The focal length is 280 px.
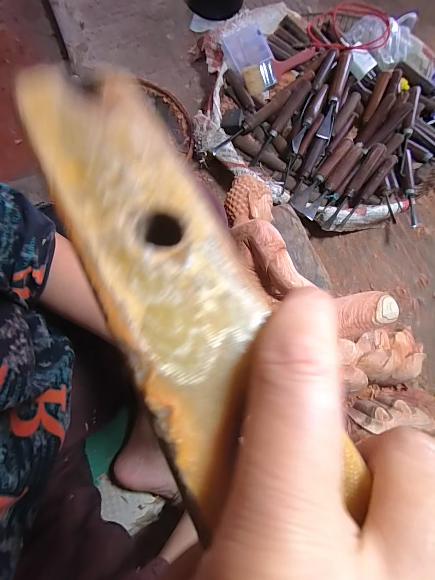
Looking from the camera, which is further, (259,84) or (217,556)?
(259,84)

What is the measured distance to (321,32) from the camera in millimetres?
622

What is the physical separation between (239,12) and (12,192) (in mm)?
615

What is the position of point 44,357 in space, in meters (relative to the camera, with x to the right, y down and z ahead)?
(-0.188, 0.074, 0.308)

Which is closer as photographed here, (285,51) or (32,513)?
(32,513)

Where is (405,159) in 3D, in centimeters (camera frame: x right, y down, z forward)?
(36.0, -25.1, 54.4)

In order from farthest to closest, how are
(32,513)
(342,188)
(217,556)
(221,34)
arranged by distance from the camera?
(221,34) > (342,188) > (32,513) > (217,556)

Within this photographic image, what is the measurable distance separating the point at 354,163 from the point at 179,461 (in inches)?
23.16

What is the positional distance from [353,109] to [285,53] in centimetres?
18.9

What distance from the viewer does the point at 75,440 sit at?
35.1cm

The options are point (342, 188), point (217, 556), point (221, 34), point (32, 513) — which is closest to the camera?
point (217, 556)

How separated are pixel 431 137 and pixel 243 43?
1.378 feet

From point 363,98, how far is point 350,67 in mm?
71

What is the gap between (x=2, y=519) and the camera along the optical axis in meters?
0.214

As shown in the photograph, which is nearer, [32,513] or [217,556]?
[217,556]

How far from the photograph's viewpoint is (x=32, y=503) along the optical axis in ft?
0.799

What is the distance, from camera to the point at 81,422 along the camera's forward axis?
0.369m

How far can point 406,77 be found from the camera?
59.5 cm

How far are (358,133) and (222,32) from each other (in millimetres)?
338

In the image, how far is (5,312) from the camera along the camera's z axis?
24.3cm

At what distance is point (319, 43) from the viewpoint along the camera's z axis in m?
0.592

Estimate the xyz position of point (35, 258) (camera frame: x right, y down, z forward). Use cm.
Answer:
(-18.0, -3.1, 28.0)

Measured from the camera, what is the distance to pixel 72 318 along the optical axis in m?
0.286
